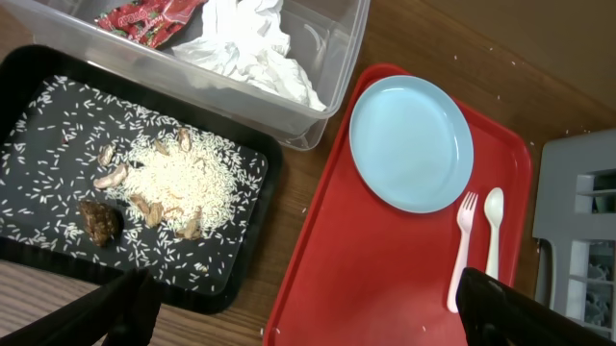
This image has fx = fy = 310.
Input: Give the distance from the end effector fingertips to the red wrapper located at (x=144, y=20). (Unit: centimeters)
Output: 37.6 cm.
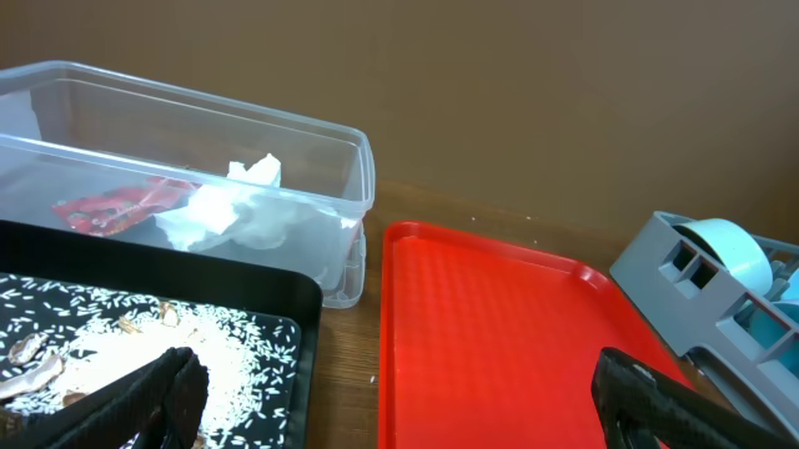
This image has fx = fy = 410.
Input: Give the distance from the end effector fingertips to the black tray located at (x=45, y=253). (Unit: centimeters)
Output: 31.9 cm.
